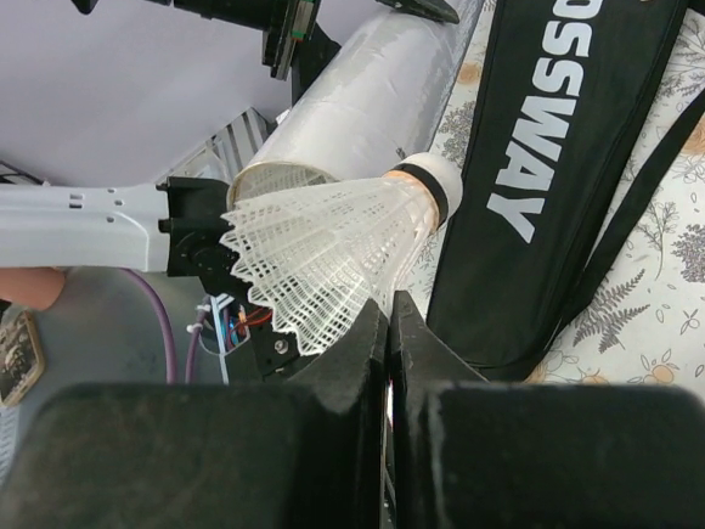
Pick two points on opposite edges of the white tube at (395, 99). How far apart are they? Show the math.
True size ≈ 6.4 cm
Endpoints: (339, 53), (434, 131)
Apparent size = √((434 − 339)² + (131 − 53)²) = 123 px
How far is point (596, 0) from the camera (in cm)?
46.9
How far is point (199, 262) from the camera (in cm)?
40.9
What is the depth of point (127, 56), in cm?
59.1
